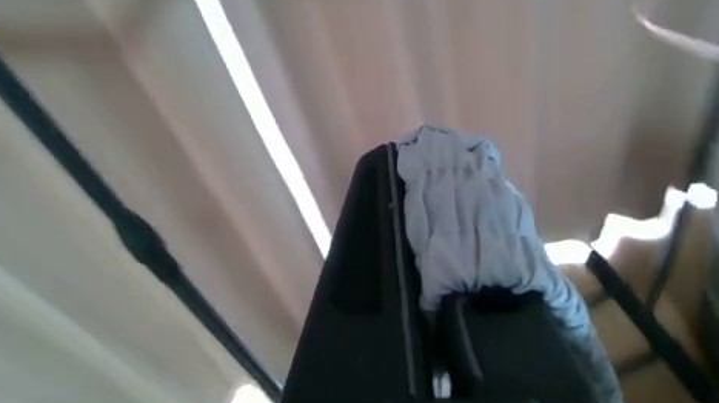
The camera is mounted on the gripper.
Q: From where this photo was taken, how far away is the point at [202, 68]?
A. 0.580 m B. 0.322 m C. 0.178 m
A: A
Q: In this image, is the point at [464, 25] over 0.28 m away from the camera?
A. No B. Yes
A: B
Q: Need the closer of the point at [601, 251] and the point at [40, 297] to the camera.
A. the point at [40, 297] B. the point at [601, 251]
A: A
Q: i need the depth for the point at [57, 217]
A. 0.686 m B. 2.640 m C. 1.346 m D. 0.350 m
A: A
